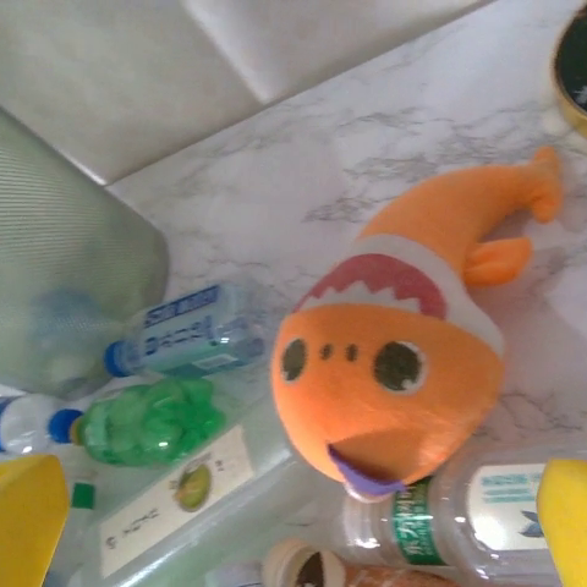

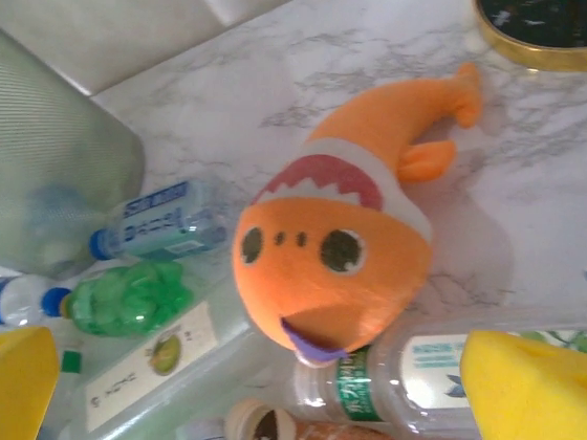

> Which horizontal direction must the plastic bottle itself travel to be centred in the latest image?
right
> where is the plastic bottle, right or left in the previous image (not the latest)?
left
